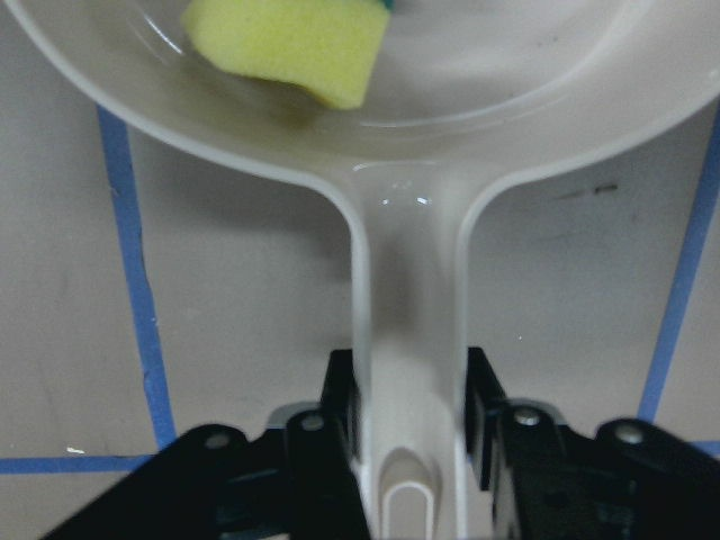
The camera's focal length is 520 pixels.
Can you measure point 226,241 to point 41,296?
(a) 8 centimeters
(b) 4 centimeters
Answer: a
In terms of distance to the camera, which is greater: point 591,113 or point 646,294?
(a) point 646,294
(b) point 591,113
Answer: a
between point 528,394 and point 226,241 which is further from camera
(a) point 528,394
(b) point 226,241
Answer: a
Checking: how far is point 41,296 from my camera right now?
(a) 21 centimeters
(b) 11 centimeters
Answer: a
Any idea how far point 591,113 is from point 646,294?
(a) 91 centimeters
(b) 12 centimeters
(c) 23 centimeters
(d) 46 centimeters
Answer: b
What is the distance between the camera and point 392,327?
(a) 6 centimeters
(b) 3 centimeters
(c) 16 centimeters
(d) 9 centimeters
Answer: c
